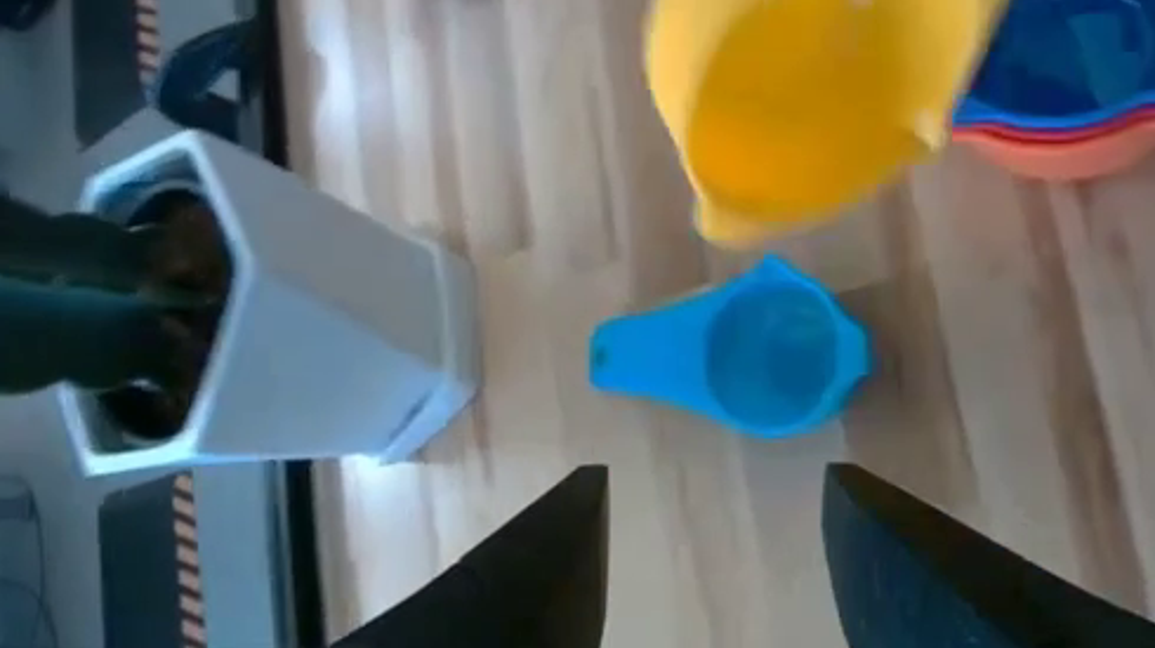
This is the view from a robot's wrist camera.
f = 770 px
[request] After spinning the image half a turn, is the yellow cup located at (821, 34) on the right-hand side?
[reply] no
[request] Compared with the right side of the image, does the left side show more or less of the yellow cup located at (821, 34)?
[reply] less
